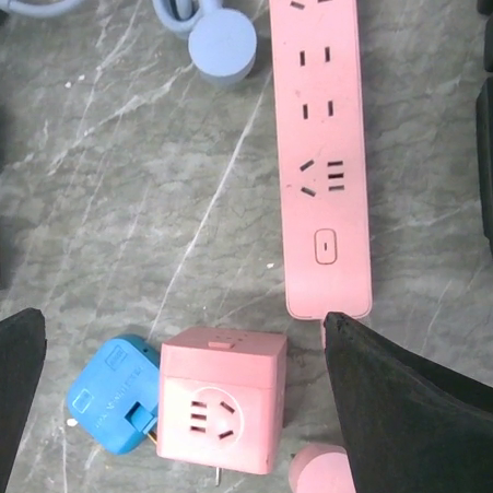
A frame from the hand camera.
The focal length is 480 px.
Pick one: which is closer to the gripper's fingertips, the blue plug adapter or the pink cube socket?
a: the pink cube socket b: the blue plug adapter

a: the pink cube socket

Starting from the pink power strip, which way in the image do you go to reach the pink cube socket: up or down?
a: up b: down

b: down

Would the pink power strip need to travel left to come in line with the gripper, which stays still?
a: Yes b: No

a: Yes

